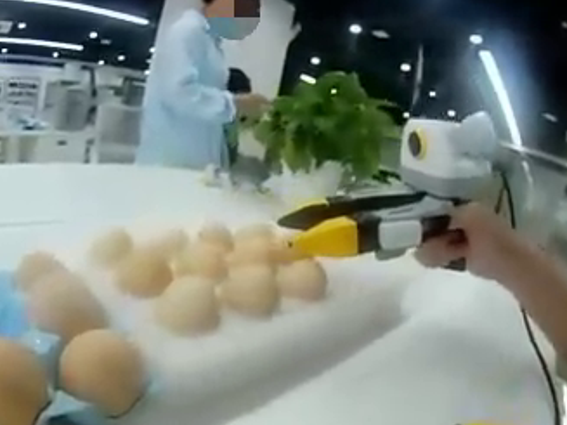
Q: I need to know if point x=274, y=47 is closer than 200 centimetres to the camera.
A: No.
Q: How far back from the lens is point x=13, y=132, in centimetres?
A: 234.8 centimetres.
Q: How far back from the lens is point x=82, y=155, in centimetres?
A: 242.8 centimetres.
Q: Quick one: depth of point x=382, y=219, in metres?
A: 0.278 metres.
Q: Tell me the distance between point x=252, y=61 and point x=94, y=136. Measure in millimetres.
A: 1779 millimetres.
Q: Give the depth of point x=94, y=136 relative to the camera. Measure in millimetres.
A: 2590 millimetres.
